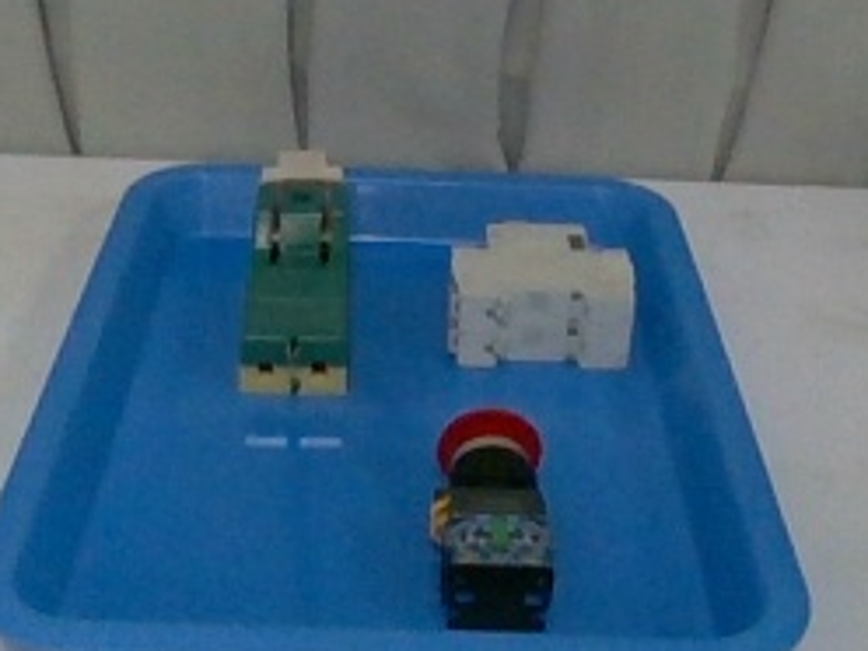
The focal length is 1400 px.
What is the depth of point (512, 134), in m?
0.75
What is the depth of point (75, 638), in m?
0.41
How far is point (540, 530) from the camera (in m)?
0.45
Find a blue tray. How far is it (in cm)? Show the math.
Pixel: (194, 523)
Opposite edges: (35, 409), (752, 433)
Span in pixels = √((752 − 35)² + (433 − 409)²) = 717 px
Physical span ≈ 26.0 cm
Depth = focal length × physical span / span in pixels = 1400 × 26.0 / 717 = 50.8 cm
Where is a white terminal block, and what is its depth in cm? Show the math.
Pixel: (544, 295)
Opposite edges: (453, 293), (632, 297)
Span in pixels = √((632 − 453)² + (297 − 293)²) = 179 px
Physical span ≈ 7.3 cm
Depth = focal length × physical span / span in pixels = 1400 × 7.3 / 179 = 57.1 cm
